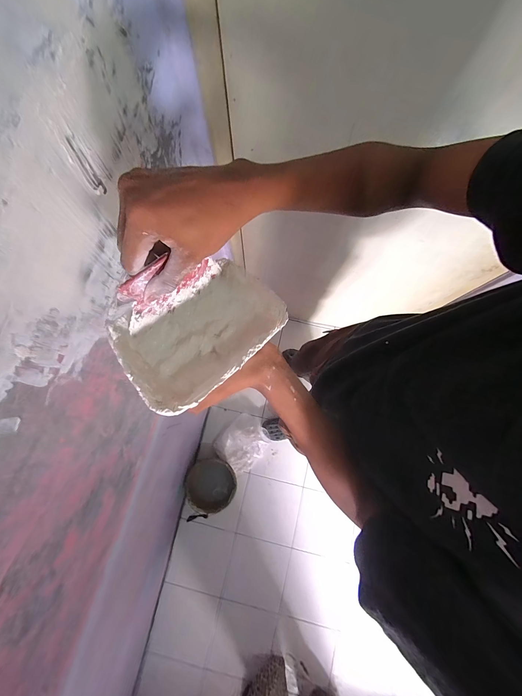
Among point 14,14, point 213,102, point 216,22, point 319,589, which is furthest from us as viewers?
point 319,589

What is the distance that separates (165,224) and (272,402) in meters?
0.226

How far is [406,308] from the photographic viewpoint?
3.767 feet

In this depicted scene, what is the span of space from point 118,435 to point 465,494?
0.589 m

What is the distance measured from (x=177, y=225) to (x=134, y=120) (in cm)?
32.3

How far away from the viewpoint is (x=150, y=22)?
38.4 centimetres

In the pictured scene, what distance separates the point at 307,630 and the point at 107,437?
1.567 metres

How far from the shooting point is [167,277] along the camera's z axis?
0.789 feet

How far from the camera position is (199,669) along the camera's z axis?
1.300 metres

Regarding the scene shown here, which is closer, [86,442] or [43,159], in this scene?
[43,159]

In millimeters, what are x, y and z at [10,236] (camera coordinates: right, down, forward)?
(-246, -110, 269)

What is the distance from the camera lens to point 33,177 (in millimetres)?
278

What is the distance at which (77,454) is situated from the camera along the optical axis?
1.458ft

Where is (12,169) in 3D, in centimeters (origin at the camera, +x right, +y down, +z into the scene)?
(-23.2, -16.7, 25.5)

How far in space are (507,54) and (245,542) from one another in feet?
5.942

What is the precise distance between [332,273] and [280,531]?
131.5 centimetres

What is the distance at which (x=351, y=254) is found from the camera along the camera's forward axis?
3.011ft

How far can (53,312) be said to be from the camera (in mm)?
340

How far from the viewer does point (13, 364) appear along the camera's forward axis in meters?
0.302

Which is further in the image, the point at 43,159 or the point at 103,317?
the point at 103,317

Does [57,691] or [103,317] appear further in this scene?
[57,691]

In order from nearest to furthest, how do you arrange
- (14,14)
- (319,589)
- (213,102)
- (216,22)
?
(14,14), (216,22), (213,102), (319,589)

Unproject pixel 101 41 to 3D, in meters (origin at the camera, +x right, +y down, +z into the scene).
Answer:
(-0.180, -0.348, 0.310)
